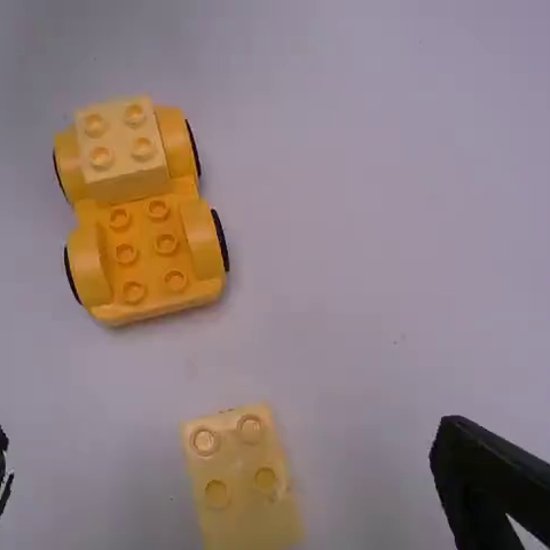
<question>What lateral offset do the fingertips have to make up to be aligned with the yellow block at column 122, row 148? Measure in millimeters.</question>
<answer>left 38 millimeters</answer>
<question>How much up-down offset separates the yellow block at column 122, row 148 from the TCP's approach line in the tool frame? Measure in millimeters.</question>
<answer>up 43 millimeters</answer>
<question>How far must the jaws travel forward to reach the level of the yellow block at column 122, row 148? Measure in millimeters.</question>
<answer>about 108 millimeters</answer>
